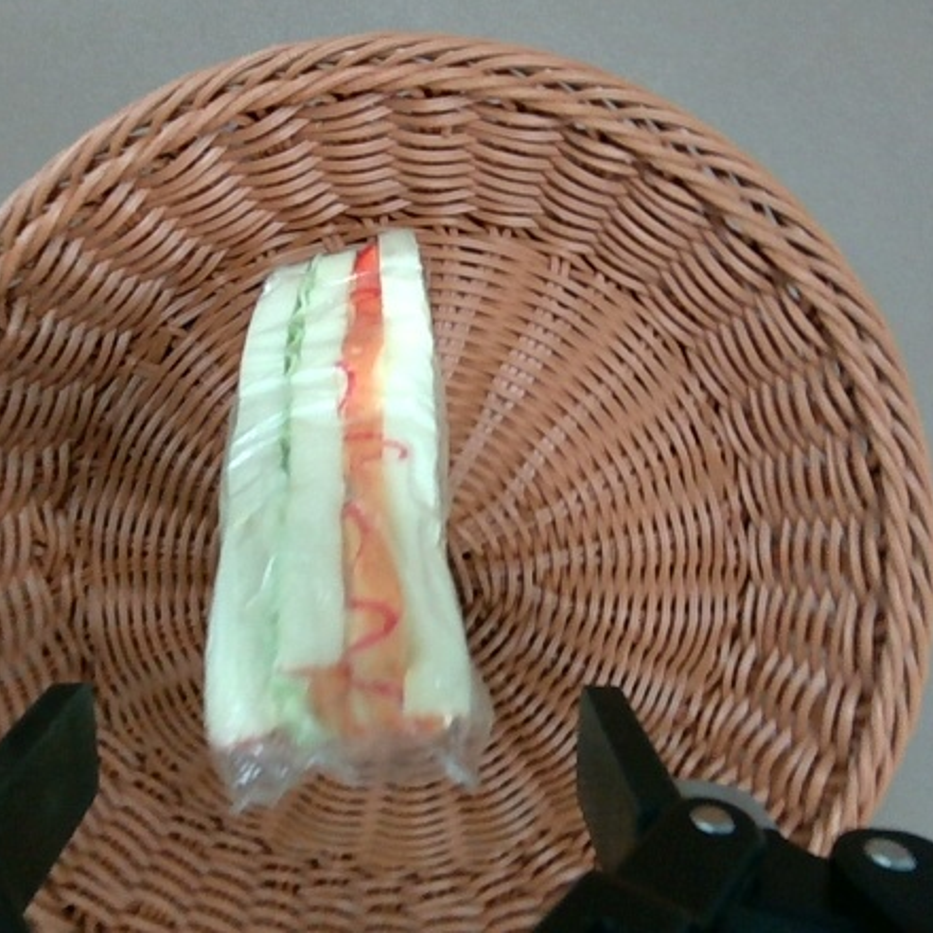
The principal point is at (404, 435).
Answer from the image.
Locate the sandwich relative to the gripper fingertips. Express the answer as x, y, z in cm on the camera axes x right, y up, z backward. (-0.1, 3.3, -0.4)
